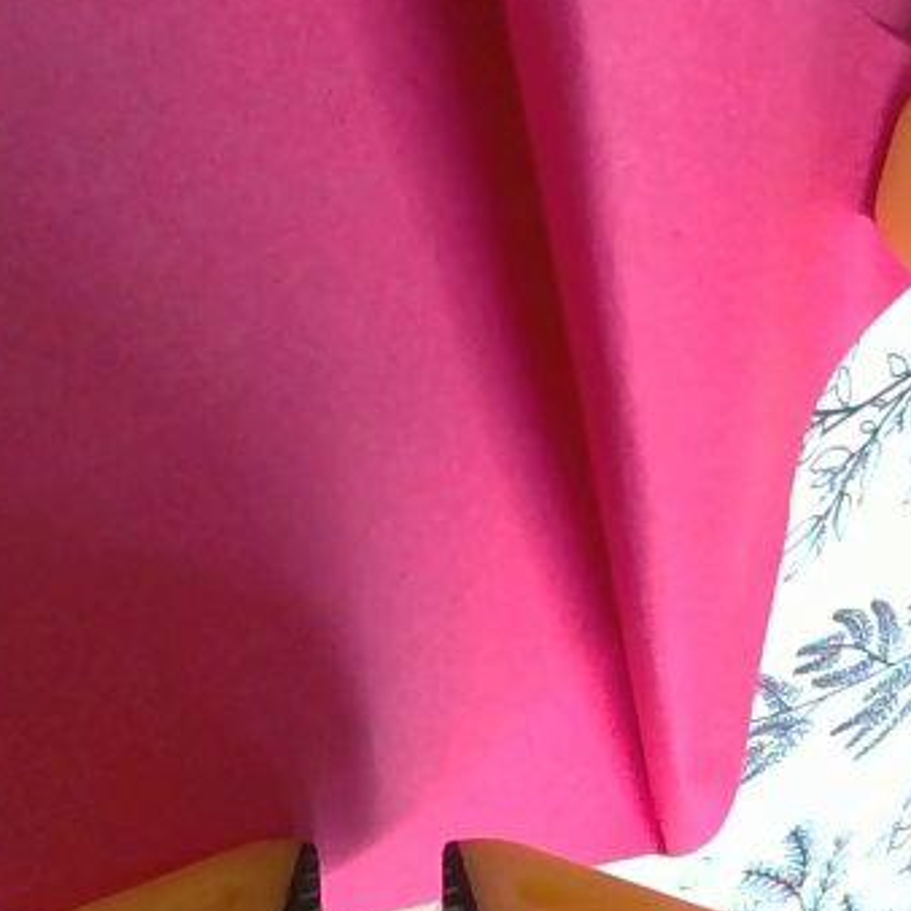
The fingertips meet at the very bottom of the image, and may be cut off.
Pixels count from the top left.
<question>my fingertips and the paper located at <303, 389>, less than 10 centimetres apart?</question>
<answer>yes</answer>
